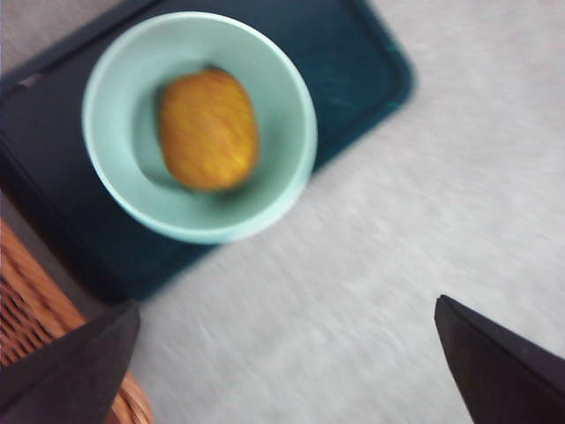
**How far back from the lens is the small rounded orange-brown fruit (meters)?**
0.231

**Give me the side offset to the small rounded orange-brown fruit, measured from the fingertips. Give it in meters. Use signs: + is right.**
-0.047

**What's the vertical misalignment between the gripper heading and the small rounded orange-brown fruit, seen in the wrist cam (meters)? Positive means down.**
-0.034

